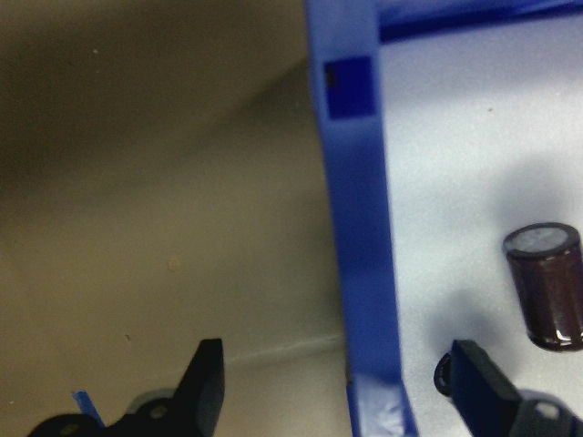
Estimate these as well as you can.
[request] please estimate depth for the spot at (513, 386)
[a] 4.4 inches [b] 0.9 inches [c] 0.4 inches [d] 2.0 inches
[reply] a
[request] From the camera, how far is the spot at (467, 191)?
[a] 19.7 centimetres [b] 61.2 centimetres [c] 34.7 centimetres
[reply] a
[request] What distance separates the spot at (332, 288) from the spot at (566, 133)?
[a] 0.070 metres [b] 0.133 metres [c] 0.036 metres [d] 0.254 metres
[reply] b
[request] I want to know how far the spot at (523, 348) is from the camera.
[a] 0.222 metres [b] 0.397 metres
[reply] a
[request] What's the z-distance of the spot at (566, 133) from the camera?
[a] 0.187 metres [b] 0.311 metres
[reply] a
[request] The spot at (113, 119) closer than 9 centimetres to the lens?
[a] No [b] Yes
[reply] a
